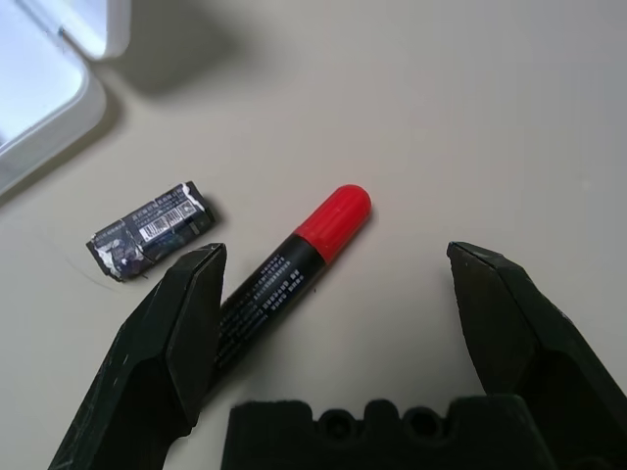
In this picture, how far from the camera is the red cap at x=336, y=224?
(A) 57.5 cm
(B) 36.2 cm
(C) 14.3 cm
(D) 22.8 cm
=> C
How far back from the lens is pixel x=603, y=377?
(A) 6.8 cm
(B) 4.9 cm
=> A
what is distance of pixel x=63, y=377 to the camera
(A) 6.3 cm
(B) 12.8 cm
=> B
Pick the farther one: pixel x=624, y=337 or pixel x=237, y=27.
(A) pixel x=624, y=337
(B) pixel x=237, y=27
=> B
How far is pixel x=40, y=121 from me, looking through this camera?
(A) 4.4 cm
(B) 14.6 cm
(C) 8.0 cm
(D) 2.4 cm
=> B
